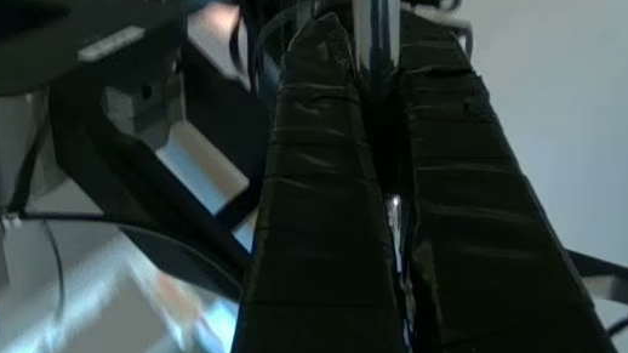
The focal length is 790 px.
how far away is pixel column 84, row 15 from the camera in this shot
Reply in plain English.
40.2 centimetres from the camera.
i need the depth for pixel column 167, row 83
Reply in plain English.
The camera is 38.9 centimetres from pixel column 167, row 83.
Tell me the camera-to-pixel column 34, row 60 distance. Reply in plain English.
Close to 35.7 centimetres.
